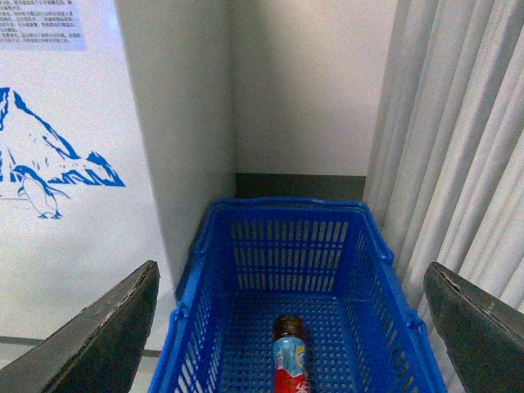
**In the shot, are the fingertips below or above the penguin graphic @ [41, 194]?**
Below.

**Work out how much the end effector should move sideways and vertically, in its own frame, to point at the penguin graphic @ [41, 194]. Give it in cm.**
Left by 29.5 cm / down by 13.3 cm.

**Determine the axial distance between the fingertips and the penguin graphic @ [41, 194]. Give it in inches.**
11.4 in.

